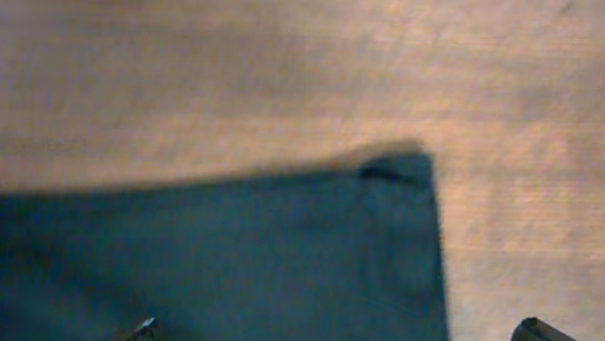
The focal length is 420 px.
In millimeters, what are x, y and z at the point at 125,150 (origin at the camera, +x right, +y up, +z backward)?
(-94, 11, -236)

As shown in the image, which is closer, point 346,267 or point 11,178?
point 346,267

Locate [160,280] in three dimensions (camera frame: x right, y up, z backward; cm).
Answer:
(-7.2, -5.6, -22.0)

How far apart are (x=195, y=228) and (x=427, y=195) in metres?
0.119

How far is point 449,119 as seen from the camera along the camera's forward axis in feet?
0.698

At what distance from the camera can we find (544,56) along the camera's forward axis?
0.693 ft

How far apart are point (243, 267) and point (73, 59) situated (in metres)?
0.153

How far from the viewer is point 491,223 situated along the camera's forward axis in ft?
0.658

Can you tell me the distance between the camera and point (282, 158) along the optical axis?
222mm

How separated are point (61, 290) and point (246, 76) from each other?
14.8 centimetres

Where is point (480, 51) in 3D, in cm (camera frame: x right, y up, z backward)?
(9.4, 6.3, -21.7)

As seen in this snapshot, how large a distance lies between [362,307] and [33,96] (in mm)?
215

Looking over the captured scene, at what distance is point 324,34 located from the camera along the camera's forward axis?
0.231 meters

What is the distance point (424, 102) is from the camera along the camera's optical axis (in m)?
0.216

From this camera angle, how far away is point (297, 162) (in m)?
0.221

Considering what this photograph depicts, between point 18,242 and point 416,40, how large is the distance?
0.238 metres

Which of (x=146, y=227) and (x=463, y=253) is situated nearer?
(x=463, y=253)

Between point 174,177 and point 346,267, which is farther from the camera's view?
point 174,177

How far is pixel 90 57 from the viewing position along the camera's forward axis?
249mm

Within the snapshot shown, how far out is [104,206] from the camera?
0.232m

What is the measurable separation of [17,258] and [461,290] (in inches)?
9.09
